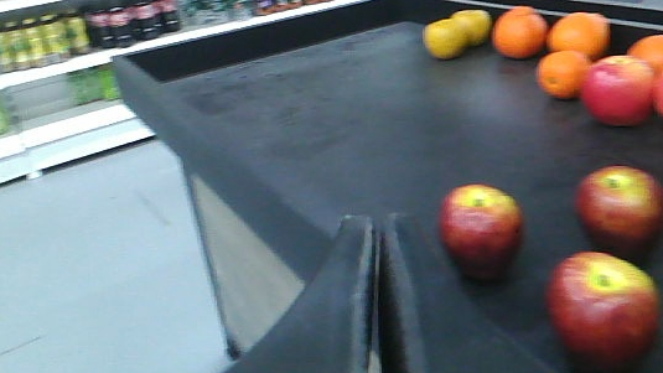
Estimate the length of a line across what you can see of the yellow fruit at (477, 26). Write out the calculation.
True span ≈ 7.7 cm
Opposite edges: (467, 10), (487, 41)
Apparent span = √((487 - 467)² + (41 - 10)²) = 37 px
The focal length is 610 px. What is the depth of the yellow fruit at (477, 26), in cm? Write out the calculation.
Distance = focal length · true span / apparent span = 610 · 7.7 / 37 = 126.9 cm
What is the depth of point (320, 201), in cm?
60.2
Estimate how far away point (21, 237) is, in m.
2.169
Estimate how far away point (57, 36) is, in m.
2.716
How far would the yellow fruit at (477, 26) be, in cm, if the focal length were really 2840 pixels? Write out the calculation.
Distance = focal length · true span / apparent span = 2840 · 7.7 / 37 = 591.0 cm
